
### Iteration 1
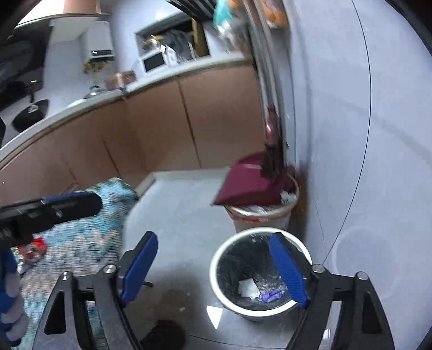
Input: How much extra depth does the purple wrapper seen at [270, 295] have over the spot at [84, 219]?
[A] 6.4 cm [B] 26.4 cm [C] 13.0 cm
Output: C
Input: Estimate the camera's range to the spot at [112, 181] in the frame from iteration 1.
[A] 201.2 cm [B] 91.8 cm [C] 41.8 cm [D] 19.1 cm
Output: C
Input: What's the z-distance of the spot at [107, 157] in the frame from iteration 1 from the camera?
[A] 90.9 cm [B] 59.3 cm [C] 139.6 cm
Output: A

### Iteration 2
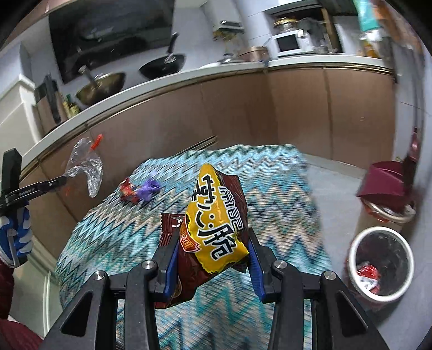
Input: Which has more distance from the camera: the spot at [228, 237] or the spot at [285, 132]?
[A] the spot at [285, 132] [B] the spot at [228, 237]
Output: A
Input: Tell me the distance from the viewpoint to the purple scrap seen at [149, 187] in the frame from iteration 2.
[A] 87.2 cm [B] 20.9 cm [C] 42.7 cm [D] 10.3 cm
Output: C
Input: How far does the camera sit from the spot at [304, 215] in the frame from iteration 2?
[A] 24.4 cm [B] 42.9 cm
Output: A
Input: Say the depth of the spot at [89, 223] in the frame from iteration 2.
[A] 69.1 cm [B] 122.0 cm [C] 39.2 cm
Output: C
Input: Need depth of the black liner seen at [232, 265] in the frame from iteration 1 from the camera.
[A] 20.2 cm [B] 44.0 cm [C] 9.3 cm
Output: B
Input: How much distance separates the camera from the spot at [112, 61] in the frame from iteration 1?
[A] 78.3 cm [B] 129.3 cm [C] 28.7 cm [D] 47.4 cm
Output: B
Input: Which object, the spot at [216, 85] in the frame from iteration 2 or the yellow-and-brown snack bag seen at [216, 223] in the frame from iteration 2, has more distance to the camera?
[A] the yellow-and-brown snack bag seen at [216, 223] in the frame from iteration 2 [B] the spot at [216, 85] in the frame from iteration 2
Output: B
